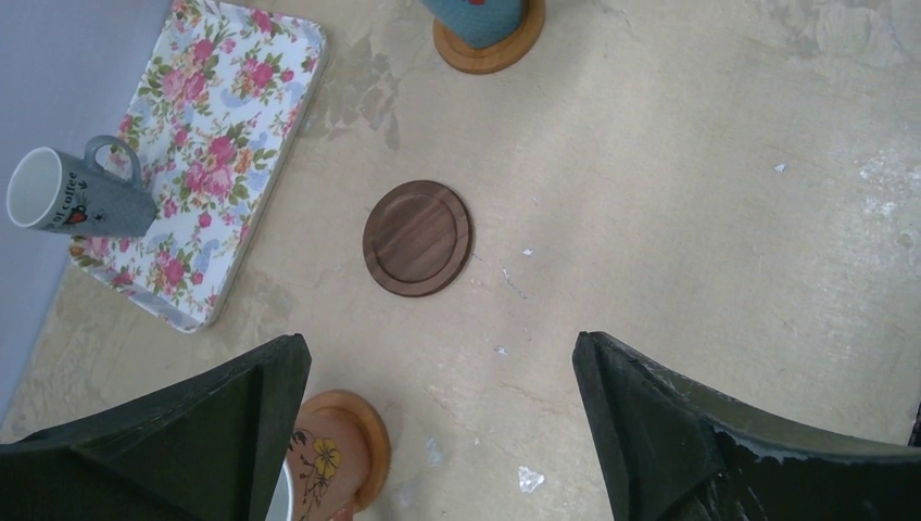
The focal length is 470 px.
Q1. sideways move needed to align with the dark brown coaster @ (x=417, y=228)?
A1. Left 3.0 cm.

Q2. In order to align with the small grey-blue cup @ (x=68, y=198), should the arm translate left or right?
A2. Left.

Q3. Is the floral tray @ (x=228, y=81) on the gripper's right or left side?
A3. Left.

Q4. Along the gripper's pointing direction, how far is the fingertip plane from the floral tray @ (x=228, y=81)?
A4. Approx. 35.4 cm.

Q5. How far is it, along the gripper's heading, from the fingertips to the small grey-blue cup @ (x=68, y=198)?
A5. Approx. 21.1 cm.

